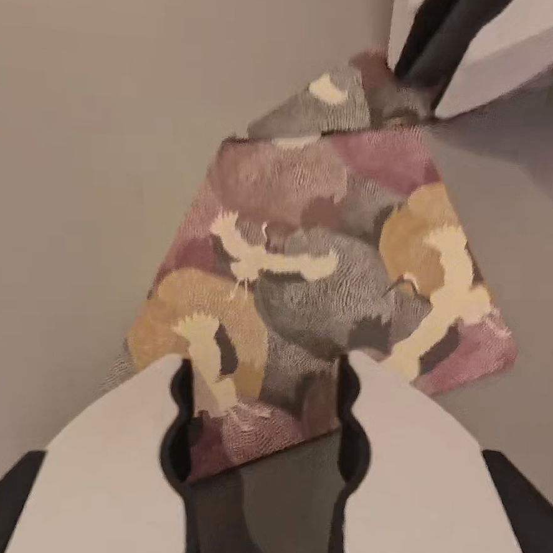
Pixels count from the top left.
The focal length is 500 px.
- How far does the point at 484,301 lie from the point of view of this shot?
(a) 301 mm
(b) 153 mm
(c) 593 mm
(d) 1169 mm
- (b)
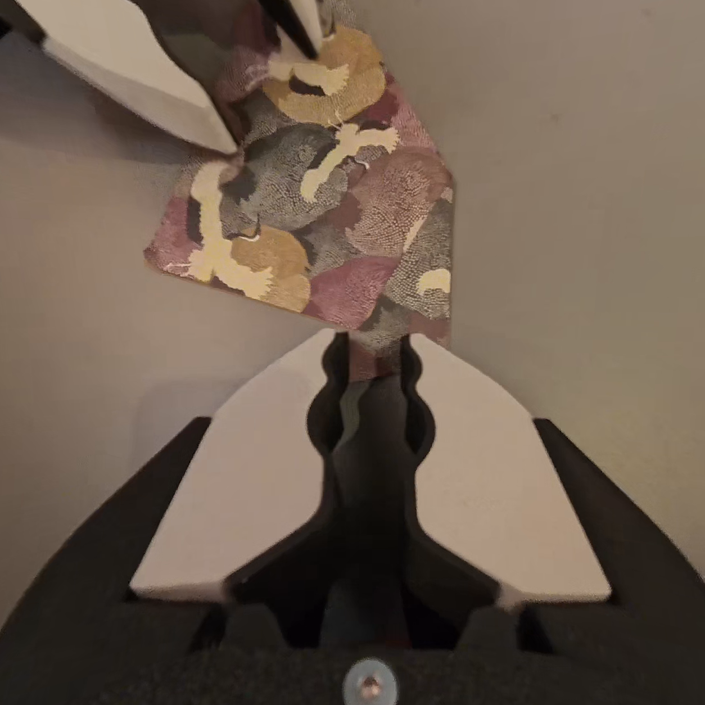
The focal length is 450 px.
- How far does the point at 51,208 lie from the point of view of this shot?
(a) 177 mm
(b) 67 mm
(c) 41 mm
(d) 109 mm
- (a)
